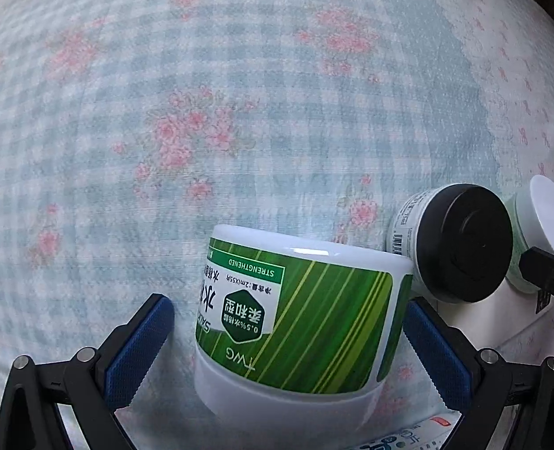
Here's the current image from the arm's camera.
Along the viewing direction, how far away is the surface at (145, 270) in centimetres? Just the number.
11.0
Please estimate how far the surface at (467, 287) lies from the surface at (132, 373). [centimetres] Just the number.
12.8
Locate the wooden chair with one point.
Not in frame
